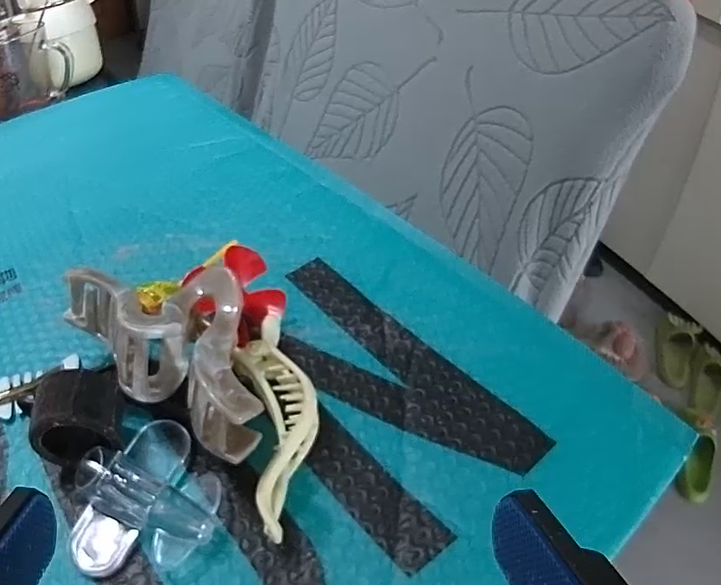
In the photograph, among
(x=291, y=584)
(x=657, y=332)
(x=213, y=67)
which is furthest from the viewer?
(x=657, y=332)

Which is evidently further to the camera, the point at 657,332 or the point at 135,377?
the point at 657,332

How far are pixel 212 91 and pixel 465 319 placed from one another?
2.120ft

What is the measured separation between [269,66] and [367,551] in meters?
0.530

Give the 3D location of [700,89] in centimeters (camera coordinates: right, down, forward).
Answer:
(85.1, -50.4, 104.3)

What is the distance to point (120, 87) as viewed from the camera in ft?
1.634

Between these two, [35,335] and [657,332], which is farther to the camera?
[657,332]

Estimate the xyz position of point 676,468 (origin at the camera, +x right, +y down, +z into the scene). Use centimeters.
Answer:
(14.8, 7.4, 20.3)

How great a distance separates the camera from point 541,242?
402mm

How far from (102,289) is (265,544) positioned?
0.131 metres

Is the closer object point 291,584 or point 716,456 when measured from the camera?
point 291,584

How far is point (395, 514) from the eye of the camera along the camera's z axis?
199mm

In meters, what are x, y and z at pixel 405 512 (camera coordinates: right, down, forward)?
(0.020, 0.087, 0.199)

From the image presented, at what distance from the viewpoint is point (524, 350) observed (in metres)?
0.258

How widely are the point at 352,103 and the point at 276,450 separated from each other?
1.288 feet

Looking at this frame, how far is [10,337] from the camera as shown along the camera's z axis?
0.831ft

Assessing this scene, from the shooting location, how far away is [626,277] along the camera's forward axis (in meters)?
1.524

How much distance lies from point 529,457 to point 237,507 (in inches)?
4.91

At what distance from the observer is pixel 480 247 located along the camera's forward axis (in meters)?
0.434

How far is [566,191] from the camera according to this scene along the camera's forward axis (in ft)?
1.245

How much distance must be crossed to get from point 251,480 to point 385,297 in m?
0.126

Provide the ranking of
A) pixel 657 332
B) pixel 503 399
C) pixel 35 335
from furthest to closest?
pixel 657 332
pixel 35 335
pixel 503 399

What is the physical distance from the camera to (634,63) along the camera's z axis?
0.311 metres
